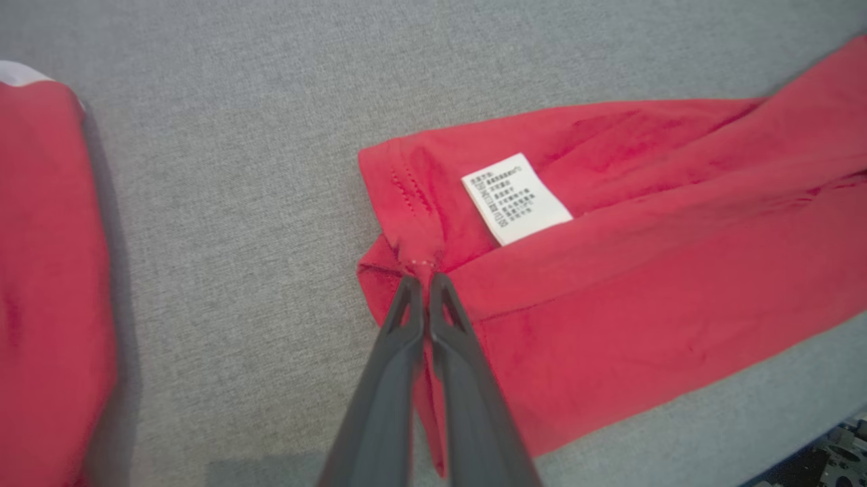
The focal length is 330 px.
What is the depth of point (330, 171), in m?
0.145
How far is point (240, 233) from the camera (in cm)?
13.7
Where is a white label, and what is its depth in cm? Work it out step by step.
Pixel: (519, 207)
Edge pixels: (496, 163), (535, 231)
Apparent size = sqrt((535 - 496)**2 + (231 - 163)**2) = 78 px
True size ~ 3.0 cm
Distance = focal length * true size / apparent size = 330 * 3.0 / 78 = 12.7 cm
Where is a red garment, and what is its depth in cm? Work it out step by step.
Pixel: (700, 269)
Edge pixels: (601, 104), (665, 400)
Apparent size = sqrt((665 - 601)**2 + (400 - 104)**2) = 303 px
True size ~ 13.2 cm
Distance = focal length * true size / apparent size = 330 * 13.2 / 303 = 14.4 cm
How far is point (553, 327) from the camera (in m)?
0.137
